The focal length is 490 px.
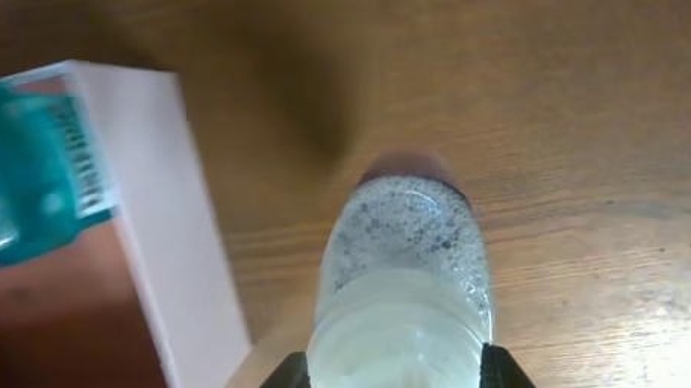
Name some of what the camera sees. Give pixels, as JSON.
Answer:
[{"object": "bottle", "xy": [403, 305]}]

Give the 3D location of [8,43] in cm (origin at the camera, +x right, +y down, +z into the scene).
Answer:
(-21.8, -9.8, 33.1)

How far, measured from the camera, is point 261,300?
335 millimetres

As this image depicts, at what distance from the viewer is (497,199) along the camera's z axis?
29.5cm

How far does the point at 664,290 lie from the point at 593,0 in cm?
17.8

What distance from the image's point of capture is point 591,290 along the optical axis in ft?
0.971

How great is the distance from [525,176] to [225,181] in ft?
0.618

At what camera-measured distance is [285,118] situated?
1.011ft

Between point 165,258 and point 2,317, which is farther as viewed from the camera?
point 2,317

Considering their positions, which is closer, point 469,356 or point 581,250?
point 469,356

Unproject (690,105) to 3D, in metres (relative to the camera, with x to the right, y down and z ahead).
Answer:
(0.196, -0.050, 0.266)

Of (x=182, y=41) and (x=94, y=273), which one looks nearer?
(x=182, y=41)

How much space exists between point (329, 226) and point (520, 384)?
0.800 feet

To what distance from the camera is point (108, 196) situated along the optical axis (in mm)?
252

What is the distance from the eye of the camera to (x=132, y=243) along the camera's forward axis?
9.49 inches

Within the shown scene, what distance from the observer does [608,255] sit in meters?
0.290

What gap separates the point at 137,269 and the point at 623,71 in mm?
280

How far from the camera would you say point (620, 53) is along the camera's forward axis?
26.8 cm
